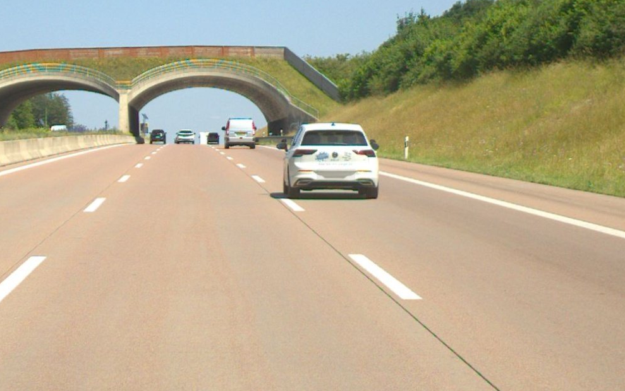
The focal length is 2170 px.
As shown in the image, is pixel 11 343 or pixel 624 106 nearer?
pixel 11 343

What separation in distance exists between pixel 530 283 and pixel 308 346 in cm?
594

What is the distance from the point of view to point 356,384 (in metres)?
12.5

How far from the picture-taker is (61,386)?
40.1 ft

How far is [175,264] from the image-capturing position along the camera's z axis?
73.5 ft

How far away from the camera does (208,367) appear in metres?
13.2

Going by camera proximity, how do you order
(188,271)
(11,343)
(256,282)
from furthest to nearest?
(188,271)
(256,282)
(11,343)

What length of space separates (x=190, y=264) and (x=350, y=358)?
28.4 feet

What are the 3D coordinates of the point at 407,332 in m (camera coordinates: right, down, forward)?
(0.67, 0.96, 15.41)

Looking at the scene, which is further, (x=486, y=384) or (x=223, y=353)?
(x=223, y=353)

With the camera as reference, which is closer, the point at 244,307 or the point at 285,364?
the point at 285,364

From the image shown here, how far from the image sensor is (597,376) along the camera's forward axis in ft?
42.5

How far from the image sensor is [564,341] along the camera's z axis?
15.0 meters

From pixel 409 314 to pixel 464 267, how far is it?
5.15 meters

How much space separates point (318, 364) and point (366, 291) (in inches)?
217

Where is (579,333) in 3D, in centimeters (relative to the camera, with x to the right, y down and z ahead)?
(189, 97, 1552)

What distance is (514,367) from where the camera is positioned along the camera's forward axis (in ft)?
43.9

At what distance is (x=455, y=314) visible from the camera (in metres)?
16.9

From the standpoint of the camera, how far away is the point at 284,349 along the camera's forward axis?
14.3 metres

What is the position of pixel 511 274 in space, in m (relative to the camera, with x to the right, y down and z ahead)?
(1.91, 0.75, 20.99)

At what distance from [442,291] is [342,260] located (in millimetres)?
4063

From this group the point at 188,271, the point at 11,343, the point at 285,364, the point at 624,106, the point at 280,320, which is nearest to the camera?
the point at 285,364

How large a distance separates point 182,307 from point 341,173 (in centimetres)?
2225
